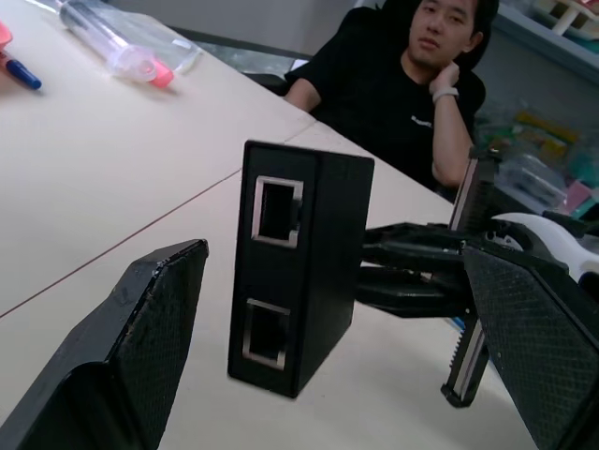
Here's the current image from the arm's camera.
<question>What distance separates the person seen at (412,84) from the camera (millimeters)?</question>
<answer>894 millimeters.</answer>
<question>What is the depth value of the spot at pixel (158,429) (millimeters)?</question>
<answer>70 millimeters.</answer>
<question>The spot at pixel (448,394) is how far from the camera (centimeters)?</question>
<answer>15.7 centimeters.</answer>
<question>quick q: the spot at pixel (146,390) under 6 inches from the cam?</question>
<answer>Yes.</answer>
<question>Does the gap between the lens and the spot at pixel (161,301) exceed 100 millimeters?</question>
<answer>No.</answer>
